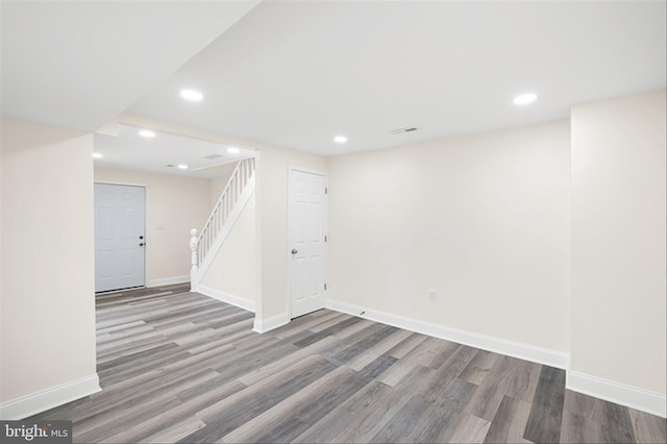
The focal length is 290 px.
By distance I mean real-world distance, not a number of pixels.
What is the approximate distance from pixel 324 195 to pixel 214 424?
3.24m

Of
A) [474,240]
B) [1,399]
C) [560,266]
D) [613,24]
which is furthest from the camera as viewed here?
[474,240]

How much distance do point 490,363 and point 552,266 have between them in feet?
3.68

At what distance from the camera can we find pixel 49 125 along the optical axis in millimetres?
2119

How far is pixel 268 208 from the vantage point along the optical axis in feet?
12.5

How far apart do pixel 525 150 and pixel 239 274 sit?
4265 millimetres

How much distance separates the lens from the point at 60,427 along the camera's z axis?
193 centimetres

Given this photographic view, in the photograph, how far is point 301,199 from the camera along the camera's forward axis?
4.23m

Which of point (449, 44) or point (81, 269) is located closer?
point (449, 44)

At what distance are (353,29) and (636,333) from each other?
9.62 ft

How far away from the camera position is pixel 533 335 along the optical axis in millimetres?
2906

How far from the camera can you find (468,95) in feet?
7.37

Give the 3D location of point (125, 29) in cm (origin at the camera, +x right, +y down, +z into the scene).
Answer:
(-74, -69, 104)

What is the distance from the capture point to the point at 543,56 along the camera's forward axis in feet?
5.59

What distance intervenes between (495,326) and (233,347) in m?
2.85

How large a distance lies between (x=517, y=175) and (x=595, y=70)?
4.12ft

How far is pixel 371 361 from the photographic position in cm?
290

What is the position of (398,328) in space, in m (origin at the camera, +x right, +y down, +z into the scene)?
(0.85, 1.39, 3.78)

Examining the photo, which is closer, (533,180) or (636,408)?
(636,408)

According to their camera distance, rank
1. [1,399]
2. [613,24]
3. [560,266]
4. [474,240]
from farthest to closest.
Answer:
1. [474,240]
2. [560,266]
3. [1,399]
4. [613,24]

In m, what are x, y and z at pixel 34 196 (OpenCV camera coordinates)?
(-2.15, -0.18, 2.09)

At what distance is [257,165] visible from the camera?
3.71 m

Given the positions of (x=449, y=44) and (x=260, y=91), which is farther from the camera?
(x=260, y=91)
